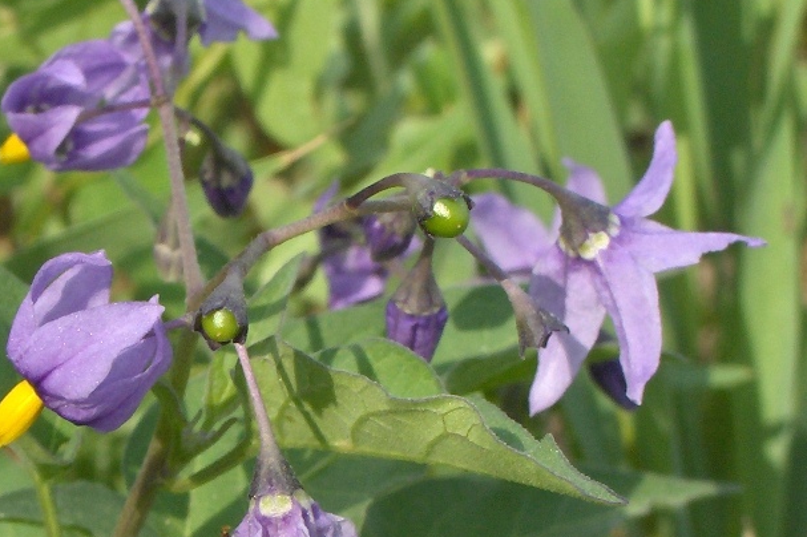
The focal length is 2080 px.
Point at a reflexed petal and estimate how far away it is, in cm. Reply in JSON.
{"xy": [576, 313], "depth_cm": 16.6}
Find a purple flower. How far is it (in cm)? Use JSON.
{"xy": [598, 269], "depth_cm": 16.4}
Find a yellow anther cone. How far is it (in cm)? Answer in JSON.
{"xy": [11, 418], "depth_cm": 14.6}
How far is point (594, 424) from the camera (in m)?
0.218
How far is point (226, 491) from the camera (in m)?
0.172
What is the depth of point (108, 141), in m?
0.176
